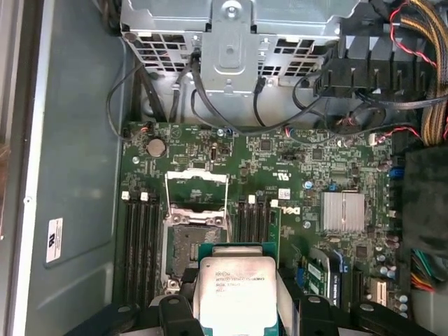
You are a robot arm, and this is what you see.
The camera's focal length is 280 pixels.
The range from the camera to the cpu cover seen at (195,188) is 0.312m.
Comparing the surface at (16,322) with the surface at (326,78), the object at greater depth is the surface at (326,78).
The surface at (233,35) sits 0.238m from the camera.
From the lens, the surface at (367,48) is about 0.240m away.
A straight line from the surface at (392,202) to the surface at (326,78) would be 0.161m long.
